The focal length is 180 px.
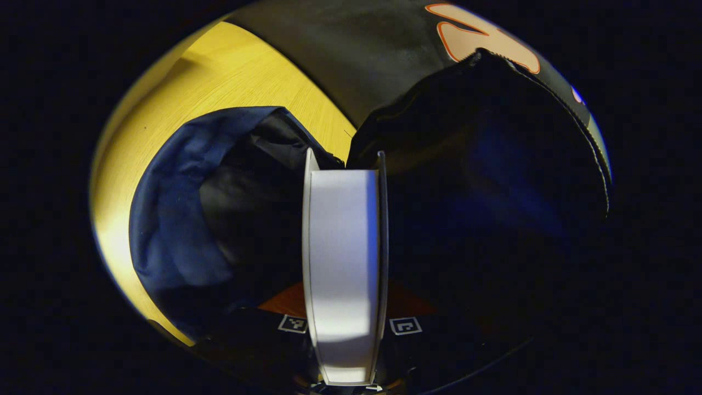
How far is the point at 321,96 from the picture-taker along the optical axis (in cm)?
33.7

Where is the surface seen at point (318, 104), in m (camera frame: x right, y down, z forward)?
(-0.071, -0.240, 0.327)

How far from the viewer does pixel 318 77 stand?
30.2cm

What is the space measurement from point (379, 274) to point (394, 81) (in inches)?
15.91

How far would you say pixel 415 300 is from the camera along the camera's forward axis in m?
0.08

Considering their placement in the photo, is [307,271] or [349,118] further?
[349,118]

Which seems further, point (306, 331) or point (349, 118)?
point (349, 118)

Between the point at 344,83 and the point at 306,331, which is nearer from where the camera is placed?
the point at 306,331

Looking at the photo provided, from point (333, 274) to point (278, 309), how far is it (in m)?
0.04

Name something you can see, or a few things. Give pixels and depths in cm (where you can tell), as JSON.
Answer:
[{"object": "blue fabric schoolbag", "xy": [169, 219]}, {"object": "yellow wooden tabletop", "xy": [230, 71]}, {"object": "thick white-edged book", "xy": [343, 263], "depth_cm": 6.8}]

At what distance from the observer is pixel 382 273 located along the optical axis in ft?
0.22

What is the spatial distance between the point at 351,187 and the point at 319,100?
363 millimetres

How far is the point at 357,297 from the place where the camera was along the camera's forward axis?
6.5 centimetres

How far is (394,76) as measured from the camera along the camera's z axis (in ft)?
0.91

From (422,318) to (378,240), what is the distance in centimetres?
5.3

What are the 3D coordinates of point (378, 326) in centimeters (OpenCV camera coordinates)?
(1.2, 6.6, 6.2)

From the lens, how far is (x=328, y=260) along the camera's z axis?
6.8cm

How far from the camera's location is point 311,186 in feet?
0.24
